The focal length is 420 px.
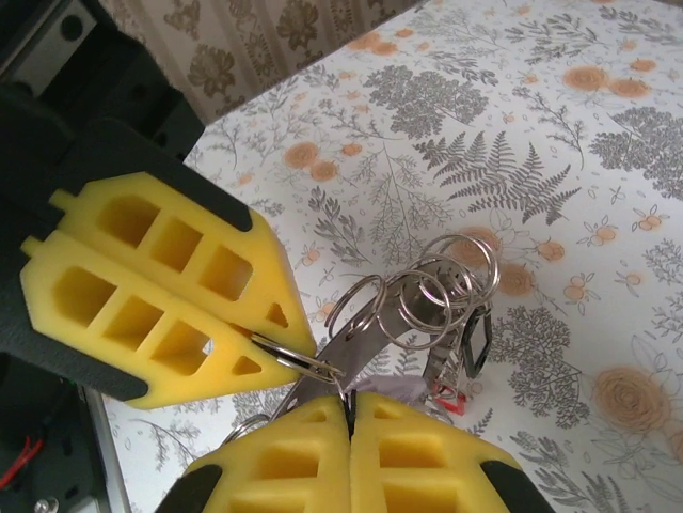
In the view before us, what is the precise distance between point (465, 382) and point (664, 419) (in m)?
0.12

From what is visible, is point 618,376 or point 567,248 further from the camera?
point 567,248

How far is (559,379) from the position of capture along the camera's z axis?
0.27 meters

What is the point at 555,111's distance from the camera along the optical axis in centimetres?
40.8

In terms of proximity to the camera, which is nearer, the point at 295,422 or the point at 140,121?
the point at 295,422

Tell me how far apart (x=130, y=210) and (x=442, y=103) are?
42.3cm

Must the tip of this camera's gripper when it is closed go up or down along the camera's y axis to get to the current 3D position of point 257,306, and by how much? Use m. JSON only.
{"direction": "up", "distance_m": 0.024}

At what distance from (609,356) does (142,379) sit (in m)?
0.29

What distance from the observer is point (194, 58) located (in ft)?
1.79

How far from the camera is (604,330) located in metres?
0.28

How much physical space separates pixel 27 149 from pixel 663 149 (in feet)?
1.45

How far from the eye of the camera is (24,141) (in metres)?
0.08

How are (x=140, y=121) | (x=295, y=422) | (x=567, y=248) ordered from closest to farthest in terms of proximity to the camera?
(x=295, y=422) < (x=140, y=121) < (x=567, y=248)

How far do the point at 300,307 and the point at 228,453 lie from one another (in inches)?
1.60

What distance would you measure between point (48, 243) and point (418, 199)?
13.02 inches

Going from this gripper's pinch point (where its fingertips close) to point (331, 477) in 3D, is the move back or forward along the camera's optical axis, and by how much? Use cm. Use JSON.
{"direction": "back", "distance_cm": 3.4}

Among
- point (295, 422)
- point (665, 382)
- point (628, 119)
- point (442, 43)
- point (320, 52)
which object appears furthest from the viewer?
point (320, 52)

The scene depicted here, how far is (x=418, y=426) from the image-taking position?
0.239 feet

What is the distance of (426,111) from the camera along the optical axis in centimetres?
45.1

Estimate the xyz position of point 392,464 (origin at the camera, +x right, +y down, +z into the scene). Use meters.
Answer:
(0.008, 0.036, 0.071)

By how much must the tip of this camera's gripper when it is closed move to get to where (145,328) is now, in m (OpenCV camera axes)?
(-0.048, -0.019, 0.004)

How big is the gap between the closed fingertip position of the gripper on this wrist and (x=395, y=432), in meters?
0.02

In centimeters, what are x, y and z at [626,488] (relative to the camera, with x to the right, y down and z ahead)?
(16.0, 13.1, 23.3)

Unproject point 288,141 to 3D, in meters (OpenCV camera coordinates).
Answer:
(-0.063, -0.130, 0.473)

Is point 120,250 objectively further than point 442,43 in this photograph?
No

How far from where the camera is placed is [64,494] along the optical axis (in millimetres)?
293

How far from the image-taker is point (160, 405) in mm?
91
